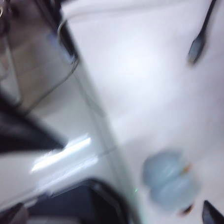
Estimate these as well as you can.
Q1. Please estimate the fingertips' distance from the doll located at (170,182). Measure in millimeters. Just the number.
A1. 59

